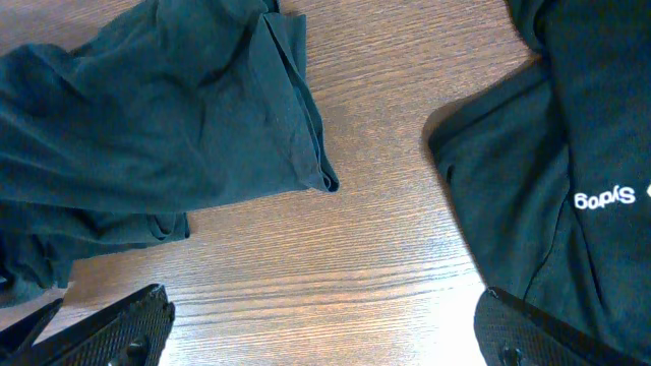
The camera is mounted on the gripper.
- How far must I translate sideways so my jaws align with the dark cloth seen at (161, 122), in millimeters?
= left: 135
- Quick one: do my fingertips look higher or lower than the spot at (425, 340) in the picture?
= higher
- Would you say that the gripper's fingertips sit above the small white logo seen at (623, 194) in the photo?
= no
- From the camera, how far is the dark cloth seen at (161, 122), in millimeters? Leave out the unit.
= 273
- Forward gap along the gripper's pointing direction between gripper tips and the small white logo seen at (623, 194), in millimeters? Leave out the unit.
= 138
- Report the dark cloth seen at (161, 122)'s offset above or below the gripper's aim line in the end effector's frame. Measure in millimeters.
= up: 3
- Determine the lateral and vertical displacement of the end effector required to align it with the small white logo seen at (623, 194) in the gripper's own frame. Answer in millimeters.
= right: 213, down: 34
